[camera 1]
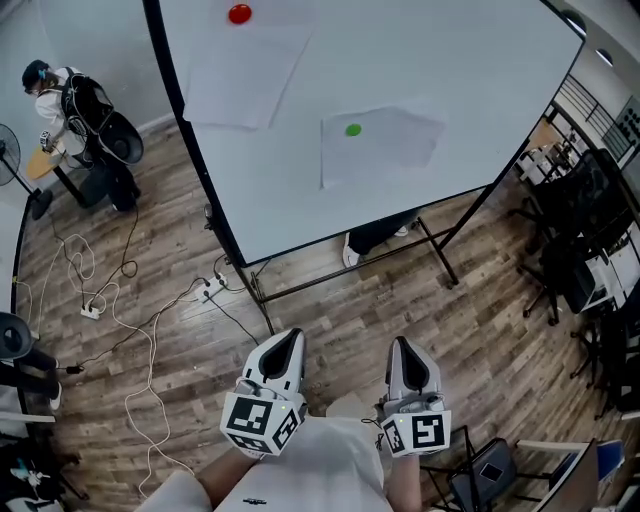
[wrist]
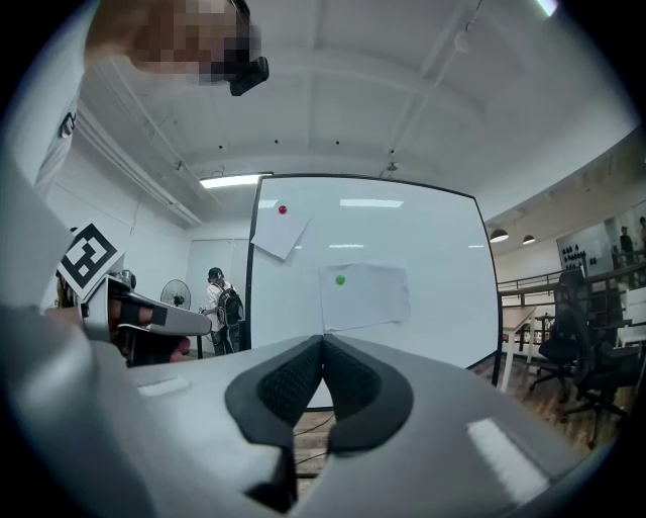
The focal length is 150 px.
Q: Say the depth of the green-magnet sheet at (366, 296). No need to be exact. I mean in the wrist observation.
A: 19 inches.
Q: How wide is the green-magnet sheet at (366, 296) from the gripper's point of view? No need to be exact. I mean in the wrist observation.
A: 8 inches.
